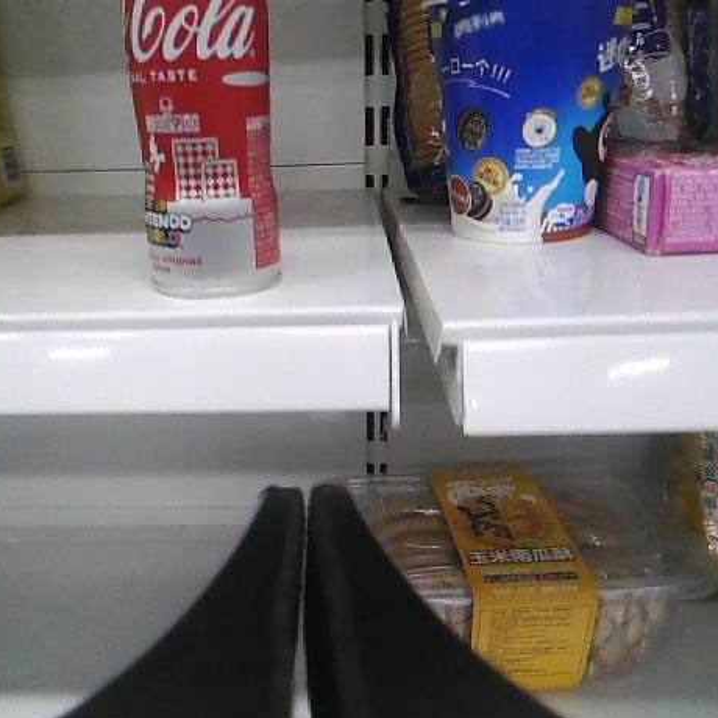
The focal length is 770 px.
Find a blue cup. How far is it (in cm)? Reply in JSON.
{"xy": [525, 117], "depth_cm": 33.8}
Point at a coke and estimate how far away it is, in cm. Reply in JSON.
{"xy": [206, 155], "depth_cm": 27.7}
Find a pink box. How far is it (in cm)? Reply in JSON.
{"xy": [698, 195], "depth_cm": 31.2}
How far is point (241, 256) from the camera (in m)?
0.290
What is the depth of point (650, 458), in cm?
64.9
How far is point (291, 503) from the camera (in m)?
0.109
